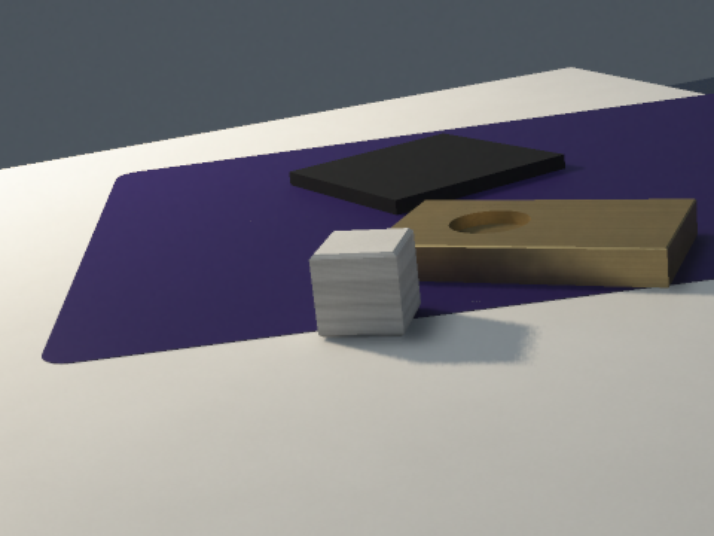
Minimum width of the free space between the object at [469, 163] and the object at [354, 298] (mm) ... 105
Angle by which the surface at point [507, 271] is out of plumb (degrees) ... 0
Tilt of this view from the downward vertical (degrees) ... 73
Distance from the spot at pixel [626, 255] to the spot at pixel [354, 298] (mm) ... 83
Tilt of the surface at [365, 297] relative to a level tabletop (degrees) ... 90
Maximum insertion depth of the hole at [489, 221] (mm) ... 5
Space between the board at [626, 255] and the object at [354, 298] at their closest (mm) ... 23
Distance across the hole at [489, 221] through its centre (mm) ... 27
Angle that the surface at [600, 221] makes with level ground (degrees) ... 0
